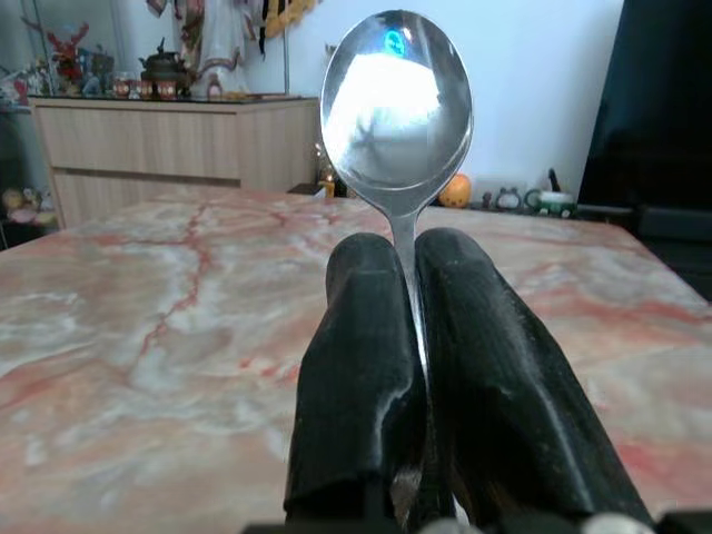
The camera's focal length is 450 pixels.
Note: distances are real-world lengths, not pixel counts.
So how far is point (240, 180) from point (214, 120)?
approximately 14.6 cm
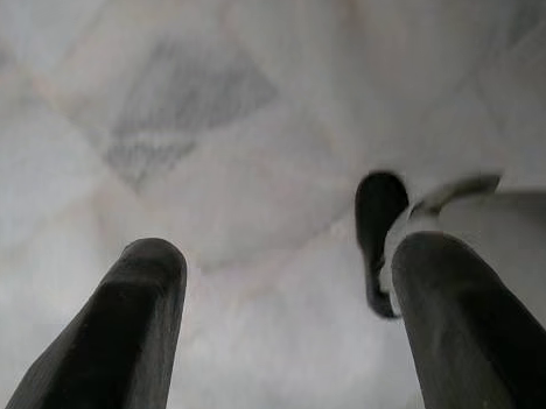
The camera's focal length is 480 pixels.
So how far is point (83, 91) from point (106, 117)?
approximately 4.8 cm
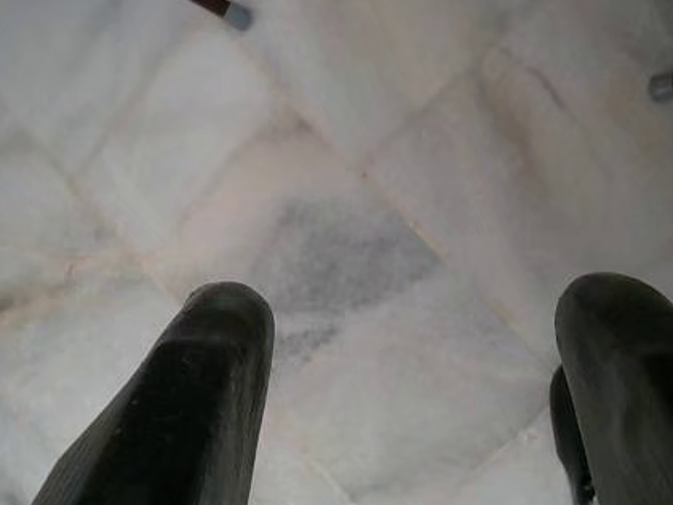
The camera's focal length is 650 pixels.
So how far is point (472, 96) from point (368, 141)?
approximately 11.8 cm
